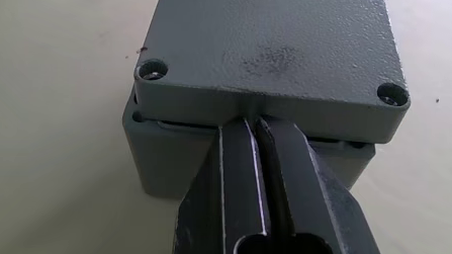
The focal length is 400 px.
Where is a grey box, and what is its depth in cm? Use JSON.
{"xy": [275, 28], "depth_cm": 11.0}
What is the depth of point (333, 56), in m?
0.103
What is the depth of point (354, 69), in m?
0.100
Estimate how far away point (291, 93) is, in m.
0.093
